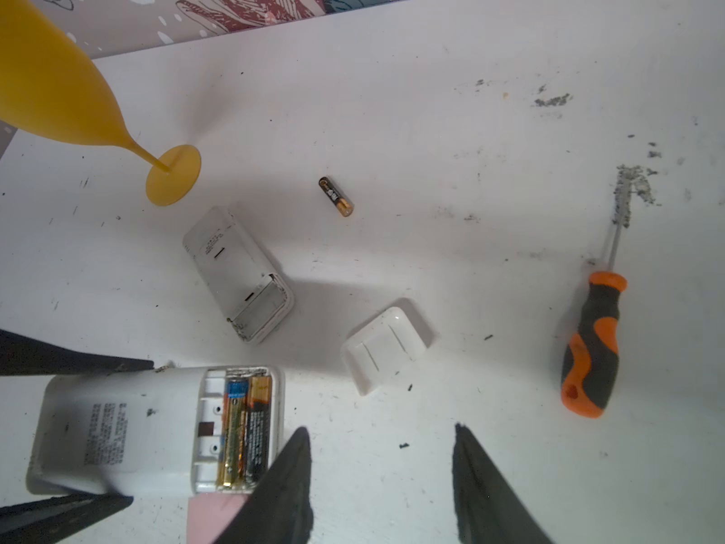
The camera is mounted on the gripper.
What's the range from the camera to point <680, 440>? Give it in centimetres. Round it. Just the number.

16

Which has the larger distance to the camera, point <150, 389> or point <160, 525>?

point <160, 525>

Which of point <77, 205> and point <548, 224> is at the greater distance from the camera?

point <77, 205>

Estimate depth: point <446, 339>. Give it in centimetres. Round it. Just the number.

21

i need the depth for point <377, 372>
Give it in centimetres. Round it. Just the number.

22

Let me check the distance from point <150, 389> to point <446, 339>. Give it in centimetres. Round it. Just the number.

17

